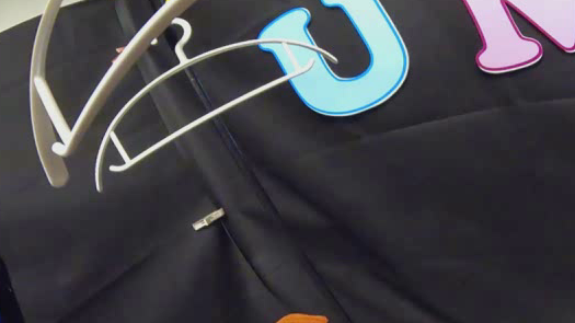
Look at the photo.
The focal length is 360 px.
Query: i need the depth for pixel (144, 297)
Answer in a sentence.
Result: Pixel (144, 297) has a depth from the camera of 1010 millimeters.
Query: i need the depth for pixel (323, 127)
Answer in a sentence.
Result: Pixel (323, 127) has a depth from the camera of 739 millimeters.
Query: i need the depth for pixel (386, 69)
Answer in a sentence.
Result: Pixel (386, 69) has a depth from the camera of 596 millimeters.
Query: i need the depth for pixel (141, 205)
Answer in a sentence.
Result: Pixel (141, 205) has a depth from the camera of 999 millimeters.
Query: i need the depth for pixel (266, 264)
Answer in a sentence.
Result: Pixel (266, 264) has a depth from the camera of 1015 millimeters.
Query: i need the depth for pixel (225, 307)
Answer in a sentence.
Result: Pixel (225, 307) has a depth from the camera of 1010 millimeters.
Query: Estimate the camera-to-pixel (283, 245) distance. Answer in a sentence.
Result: The z-distance from the camera to pixel (283, 245) is 957 millimeters.
